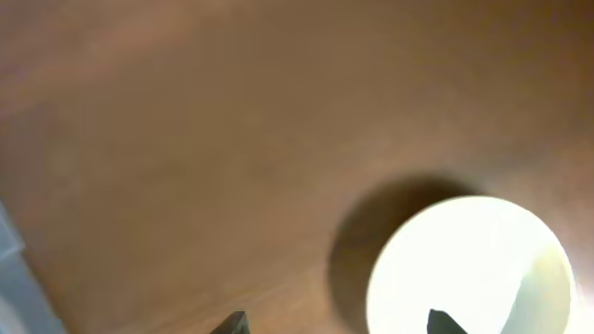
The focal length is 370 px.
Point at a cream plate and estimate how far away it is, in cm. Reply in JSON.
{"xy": [470, 299], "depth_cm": 39.1}
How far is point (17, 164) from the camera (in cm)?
35.6
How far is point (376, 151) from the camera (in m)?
0.38
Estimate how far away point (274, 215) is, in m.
0.38
